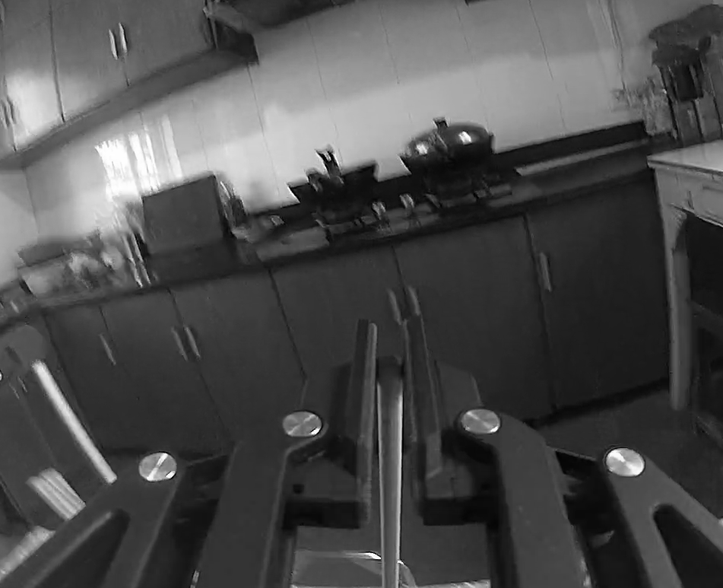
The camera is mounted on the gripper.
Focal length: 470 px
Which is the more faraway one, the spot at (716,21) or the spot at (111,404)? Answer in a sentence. The spot at (111,404) sits farther back.
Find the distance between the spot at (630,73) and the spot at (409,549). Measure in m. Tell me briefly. Roughly 1.78 metres in a straight line.
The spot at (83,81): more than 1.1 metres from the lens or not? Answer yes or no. Yes
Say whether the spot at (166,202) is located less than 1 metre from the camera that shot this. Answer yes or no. No
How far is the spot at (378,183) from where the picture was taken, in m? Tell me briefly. About 1.68 metres.
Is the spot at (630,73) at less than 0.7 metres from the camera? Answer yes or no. No
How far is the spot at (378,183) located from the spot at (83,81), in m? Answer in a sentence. The distance is about 1.26 metres.
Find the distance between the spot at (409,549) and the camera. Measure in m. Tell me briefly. About 1.05 metres.
